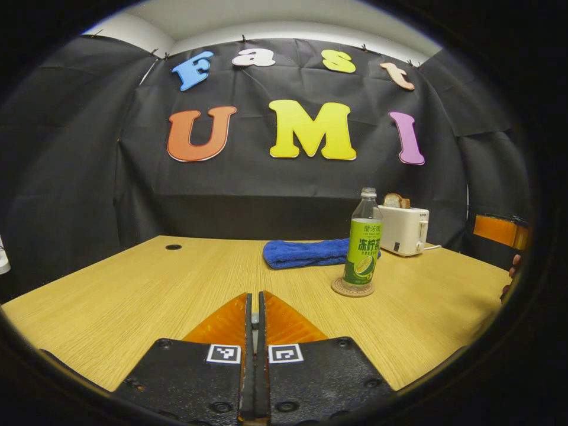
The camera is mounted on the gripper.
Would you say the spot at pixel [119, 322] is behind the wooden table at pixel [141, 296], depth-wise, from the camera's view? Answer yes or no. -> No
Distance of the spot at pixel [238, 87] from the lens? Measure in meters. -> I'd estimate 0.653 m.
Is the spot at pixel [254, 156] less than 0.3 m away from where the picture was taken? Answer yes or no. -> No
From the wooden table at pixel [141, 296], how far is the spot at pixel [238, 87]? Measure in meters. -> It comes to 0.914 m.
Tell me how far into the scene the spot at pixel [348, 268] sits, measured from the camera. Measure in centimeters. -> The spot at pixel [348, 268] sits about 31.3 cm away.
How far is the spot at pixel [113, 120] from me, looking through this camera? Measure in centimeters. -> Close to 50.5 cm.
